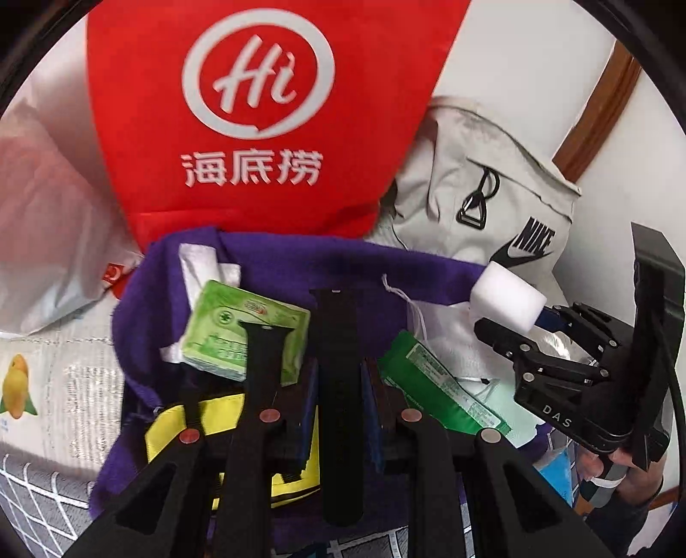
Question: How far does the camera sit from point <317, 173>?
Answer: 0.171 m

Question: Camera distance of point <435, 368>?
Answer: 0.179 m

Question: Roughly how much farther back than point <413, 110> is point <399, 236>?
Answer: 0.144 m

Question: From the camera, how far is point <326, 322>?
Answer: 0.138 m

